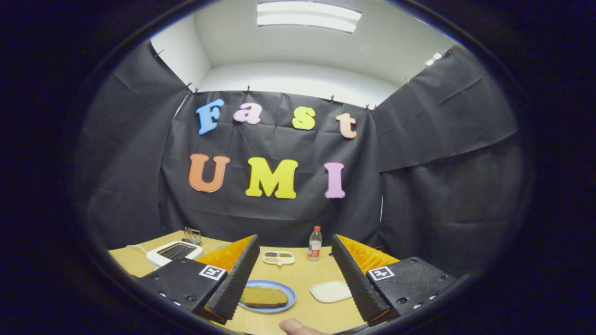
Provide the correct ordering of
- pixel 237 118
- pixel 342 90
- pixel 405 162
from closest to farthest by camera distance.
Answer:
pixel 405 162
pixel 237 118
pixel 342 90

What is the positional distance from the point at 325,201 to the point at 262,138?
710 mm

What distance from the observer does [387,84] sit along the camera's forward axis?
1666 mm

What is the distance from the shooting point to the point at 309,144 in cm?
115.3

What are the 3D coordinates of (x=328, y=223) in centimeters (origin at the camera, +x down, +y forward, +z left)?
(44.5, 104.1, -19.1)

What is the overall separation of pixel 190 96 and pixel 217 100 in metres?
0.398

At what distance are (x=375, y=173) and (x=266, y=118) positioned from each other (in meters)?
1.030

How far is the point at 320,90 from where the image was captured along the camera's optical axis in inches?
53.51

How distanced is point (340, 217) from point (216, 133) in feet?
4.030

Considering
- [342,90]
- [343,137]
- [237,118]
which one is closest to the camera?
[237,118]

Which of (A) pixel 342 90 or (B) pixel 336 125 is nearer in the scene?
(B) pixel 336 125

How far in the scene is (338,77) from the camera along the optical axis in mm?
1495

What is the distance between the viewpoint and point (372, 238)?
99.7cm

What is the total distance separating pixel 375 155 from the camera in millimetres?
1158

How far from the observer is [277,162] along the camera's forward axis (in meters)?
1.072

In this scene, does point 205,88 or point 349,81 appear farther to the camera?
point 349,81

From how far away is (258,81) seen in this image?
1.280 meters

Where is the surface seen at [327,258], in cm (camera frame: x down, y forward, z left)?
(54.3, 66.4, -13.3)

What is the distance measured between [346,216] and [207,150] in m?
1.206

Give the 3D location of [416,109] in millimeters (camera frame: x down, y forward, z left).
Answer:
(-531, 776, -852)

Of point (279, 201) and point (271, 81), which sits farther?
point (271, 81)

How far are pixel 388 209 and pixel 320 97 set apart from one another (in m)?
1.312

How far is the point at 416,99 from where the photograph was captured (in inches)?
29.47
